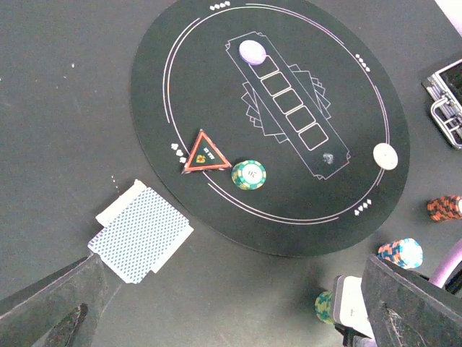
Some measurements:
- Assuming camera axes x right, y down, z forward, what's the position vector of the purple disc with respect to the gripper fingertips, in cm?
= (3.4, -23.6, 37.0)
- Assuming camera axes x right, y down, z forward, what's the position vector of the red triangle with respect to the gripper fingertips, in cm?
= (-3.5, -5.7, 28.4)
